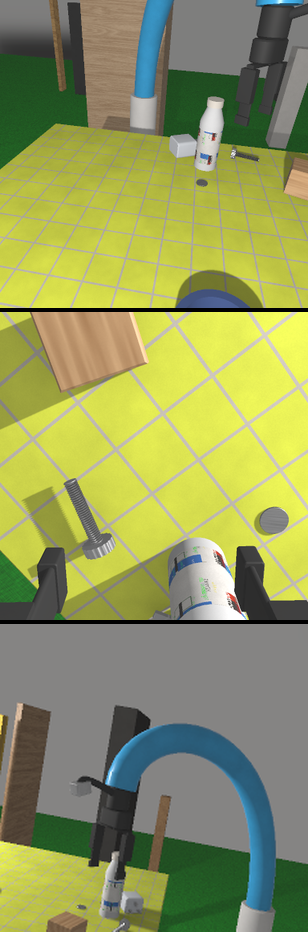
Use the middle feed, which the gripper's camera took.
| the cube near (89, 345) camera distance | 22 centimetres |
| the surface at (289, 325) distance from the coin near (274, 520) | 14 centimetres |
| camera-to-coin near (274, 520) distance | 30 centimetres |
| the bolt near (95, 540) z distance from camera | 29 centimetres |
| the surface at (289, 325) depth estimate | 27 centimetres |
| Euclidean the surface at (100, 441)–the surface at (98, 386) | 4 centimetres |
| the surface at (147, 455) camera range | 29 centimetres |
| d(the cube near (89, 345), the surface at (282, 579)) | 23 centimetres |
